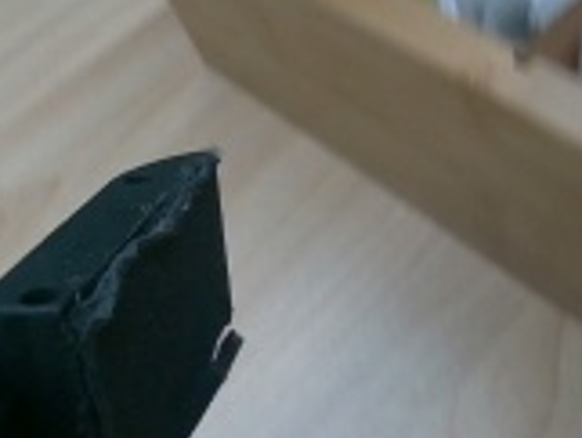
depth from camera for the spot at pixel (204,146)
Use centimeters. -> Approximately 27.0 centimeters.
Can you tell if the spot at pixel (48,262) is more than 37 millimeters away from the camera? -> Yep.
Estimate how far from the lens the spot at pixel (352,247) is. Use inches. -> About 8.9 inches from the camera.
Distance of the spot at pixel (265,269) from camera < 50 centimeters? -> Yep.
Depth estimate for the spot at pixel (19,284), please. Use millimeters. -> 79 millimeters.
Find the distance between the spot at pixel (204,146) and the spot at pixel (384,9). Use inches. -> About 4.5 inches apart.
